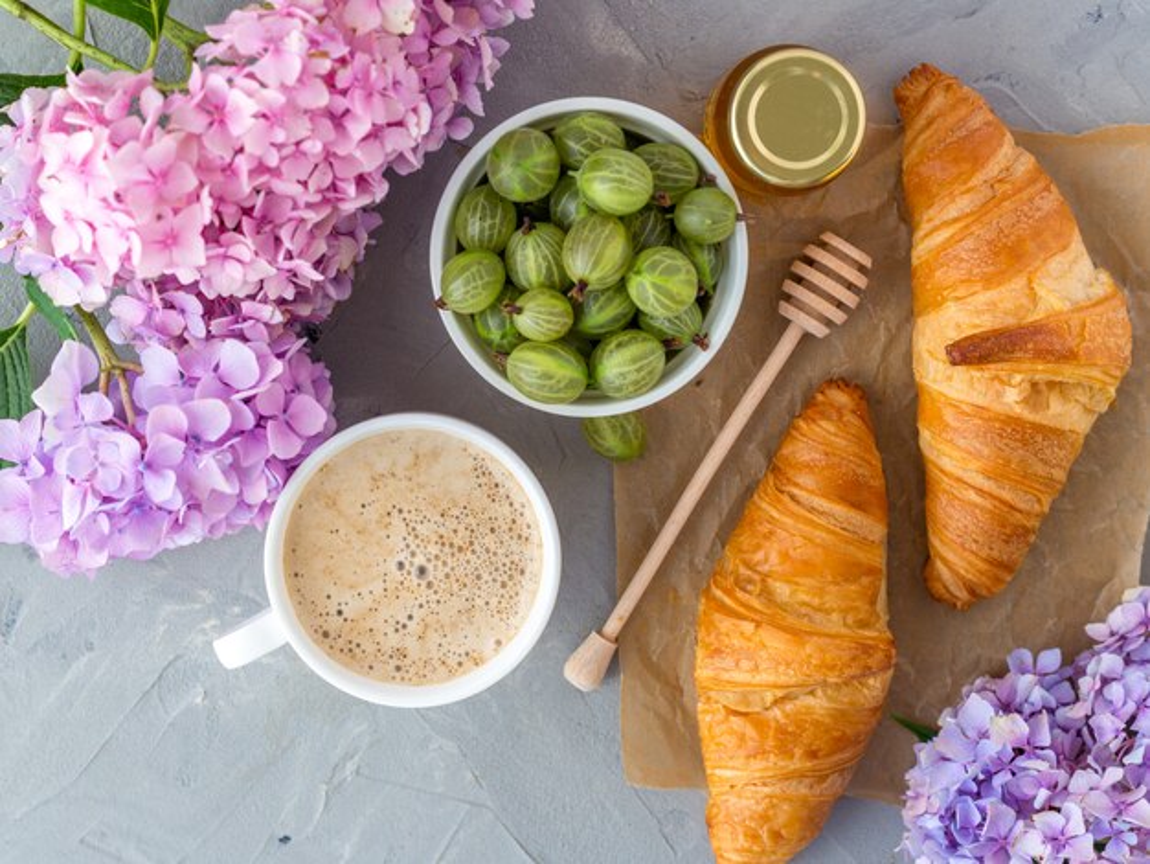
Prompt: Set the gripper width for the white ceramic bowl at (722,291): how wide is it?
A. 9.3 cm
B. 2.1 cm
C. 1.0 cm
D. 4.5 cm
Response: A.

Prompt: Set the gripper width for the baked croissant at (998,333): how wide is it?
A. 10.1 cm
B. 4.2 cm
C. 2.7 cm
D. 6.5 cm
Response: D.

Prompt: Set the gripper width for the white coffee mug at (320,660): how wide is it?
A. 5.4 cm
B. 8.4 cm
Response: B.

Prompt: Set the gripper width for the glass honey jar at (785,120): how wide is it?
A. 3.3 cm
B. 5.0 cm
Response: B.

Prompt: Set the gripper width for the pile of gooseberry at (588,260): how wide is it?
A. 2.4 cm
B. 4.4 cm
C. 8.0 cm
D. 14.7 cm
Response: C.

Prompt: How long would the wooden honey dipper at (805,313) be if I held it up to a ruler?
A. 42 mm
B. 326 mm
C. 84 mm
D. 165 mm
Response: D.

